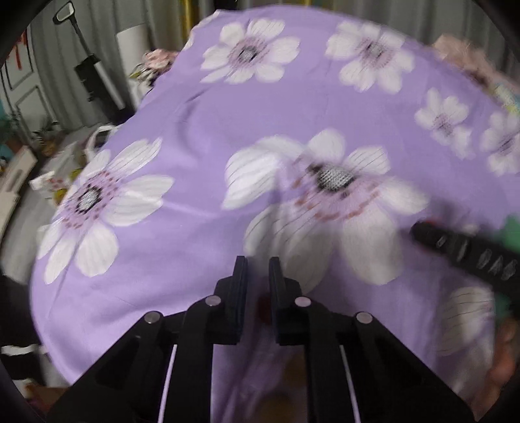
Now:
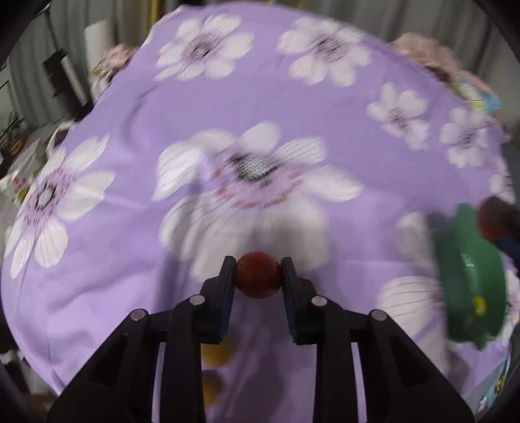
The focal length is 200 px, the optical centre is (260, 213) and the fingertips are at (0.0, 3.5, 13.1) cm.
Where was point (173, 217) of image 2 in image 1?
[257, 228]
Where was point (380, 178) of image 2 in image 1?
[438, 189]
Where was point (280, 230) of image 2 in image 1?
[359, 243]
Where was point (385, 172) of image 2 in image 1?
[441, 183]
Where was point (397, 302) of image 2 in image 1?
[455, 313]
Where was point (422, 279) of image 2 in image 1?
[476, 289]
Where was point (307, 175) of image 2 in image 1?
[382, 187]
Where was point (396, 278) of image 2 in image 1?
[456, 289]
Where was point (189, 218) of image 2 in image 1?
[272, 229]
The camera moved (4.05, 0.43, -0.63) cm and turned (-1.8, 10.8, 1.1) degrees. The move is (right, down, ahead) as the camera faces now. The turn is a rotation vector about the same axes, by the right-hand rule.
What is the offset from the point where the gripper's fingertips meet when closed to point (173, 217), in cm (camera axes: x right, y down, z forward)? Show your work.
In image 1: (257, 228)
Lens distortion: too large to triangulate
Depth by eye ≈ 14.9 cm
Right of the camera ≈ -7.0 cm
Down from the camera ≈ 0.4 cm
From the fingertips = (right, down, depth) - fingertips = (-7.0, 0.4, 14.9) - (0.0, 3.5, 13.1) = (-7.0, -3.1, 1.8) cm
Between the fingers? no
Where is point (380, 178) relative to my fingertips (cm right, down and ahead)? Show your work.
In image 1: (438, 189)
Lens distortion: too large to triangulate
Depth by eye ≈ 24.9 cm
Right of the camera ≈ 17.3 cm
Down from the camera ≈ -5.0 cm
From the fingertips = (right, down, depth) - fingertips = (17.3, -5.0, 24.9) - (0.0, 3.5, 13.1) = (17.3, -8.5, 11.8) cm
Between the fingers? no
